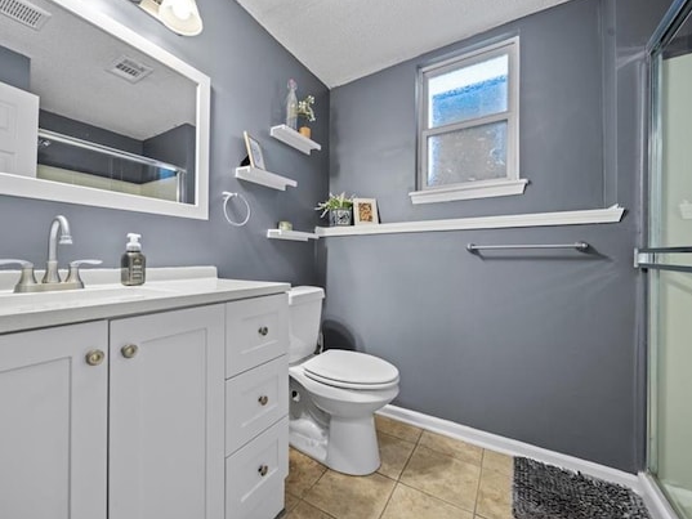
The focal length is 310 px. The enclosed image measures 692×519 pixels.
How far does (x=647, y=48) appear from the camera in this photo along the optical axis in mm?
1406

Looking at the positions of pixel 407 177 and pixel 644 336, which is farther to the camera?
pixel 407 177

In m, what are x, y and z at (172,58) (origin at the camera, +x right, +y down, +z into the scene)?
(-0.75, -0.86, 1.26)

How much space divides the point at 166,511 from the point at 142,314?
0.51 metres

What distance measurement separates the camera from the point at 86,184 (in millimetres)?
1005

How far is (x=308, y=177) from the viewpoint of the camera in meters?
2.16

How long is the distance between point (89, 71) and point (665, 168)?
2248mm

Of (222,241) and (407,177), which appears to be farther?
(407,177)

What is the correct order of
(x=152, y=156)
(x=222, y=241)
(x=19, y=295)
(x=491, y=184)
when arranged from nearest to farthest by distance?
(x=19, y=295)
(x=152, y=156)
(x=222, y=241)
(x=491, y=184)

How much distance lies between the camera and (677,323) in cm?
132

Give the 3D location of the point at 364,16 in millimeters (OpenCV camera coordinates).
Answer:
(89, -1373, 1754)

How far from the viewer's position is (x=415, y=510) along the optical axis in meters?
1.25

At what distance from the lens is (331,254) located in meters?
2.20

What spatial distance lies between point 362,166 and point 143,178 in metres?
1.46

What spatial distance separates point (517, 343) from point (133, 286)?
5.83 feet

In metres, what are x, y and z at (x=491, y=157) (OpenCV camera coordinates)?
(0.85, -0.60, 1.92)

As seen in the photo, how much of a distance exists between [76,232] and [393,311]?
163 centimetres

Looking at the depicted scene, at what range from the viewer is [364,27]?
1834 millimetres

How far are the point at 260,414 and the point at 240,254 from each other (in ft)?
2.78

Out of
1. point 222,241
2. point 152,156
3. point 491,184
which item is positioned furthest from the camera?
point 491,184

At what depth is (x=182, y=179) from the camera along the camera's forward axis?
1317 millimetres

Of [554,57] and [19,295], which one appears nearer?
[19,295]

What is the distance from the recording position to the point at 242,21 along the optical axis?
1621 millimetres
